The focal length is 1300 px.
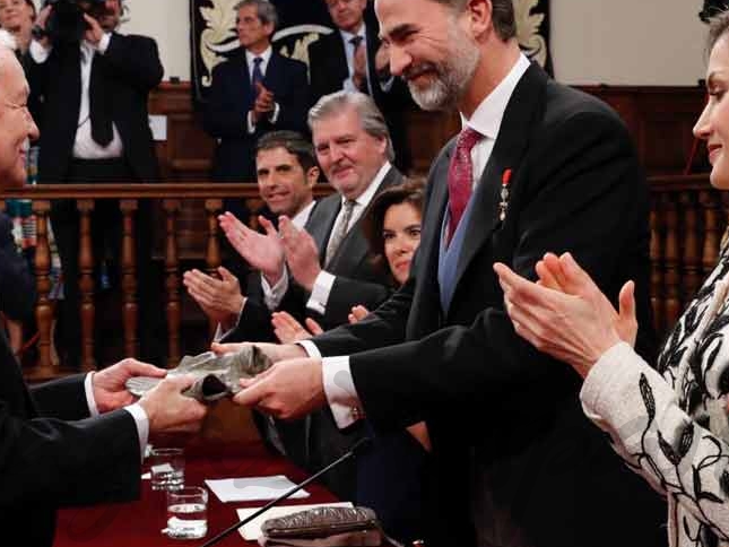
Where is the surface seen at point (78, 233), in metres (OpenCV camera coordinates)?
(-1.29, -0.18, 5.88)

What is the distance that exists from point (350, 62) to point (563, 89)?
170 inches

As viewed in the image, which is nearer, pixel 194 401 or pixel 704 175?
pixel 194 401

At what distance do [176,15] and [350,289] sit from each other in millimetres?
4724

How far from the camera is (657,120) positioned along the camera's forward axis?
8533 millimetres

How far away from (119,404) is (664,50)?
23.1 ft

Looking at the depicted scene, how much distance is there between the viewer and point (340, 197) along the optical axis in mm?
4474

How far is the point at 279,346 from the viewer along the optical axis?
268 cm

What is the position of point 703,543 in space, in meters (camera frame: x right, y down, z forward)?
(0.45, 0.36, 1.75)

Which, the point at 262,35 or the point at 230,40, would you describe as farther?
the point at 230,40

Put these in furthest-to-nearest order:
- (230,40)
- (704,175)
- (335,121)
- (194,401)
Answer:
(230,40)
(704,175)
(335,121)
(194,401)

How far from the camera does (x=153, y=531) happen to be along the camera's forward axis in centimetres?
254

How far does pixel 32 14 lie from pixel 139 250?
1.25 meters

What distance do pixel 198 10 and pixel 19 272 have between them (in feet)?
12.0

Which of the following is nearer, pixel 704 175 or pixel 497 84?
pixel 497 84

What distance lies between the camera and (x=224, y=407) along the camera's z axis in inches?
137

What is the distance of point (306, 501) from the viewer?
2.81 m

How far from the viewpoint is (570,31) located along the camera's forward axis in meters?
8.60

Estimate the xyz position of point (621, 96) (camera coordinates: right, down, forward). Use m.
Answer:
(1.67, -1.15, 8.48)

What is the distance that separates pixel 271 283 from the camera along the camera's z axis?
4171mm

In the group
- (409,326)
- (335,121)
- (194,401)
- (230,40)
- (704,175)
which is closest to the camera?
(194,401)

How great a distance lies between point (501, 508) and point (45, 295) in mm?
3666

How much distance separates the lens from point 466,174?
98.6 inches
